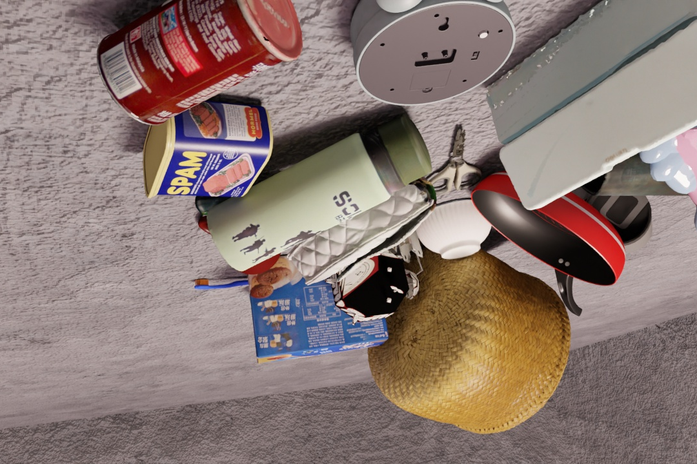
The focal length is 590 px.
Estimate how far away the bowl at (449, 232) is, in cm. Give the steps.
Edges: (471, 200), (430, 250)
True size across the line of sight ≈ 9.8 cm
Apparent size = √((471 - 430)² + (250 - 200)²) = 65 px
Distance from the camera = focal length × true size / apparent size = 590 × 9.8 / 65 = 89.0 cm
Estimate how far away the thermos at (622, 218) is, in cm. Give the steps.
Edges: (588, 202), (649, 202)
True size across the line of sight ≈ 9.0 cm
Apparent size = 649 - 588 = 61 px
Distance from the camera = focal length × true size / apparent size = 590 × 9.0 / 61 = 87.0 cm
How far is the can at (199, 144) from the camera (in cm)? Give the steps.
Edges: (143, 148), (272, 148)
True size across the line of sight ≈ 11.9 cm
Apparent size = 272 - 143 = 129 px
Distance from the camera = focal length × true size / apparent size = 590 × 11.9 / 129 = 54.4 cm
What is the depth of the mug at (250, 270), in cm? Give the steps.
Edges: (197, 222), (276, 262)
True size across the line of sight ≈ 11.0 cm
Apparent size = √((276 - 197)² + (262 - 222)²) = 89 px
Distance from the camera = focal length × true size / apparent size = 590 × 11.0 / 89 = 72.9 cm
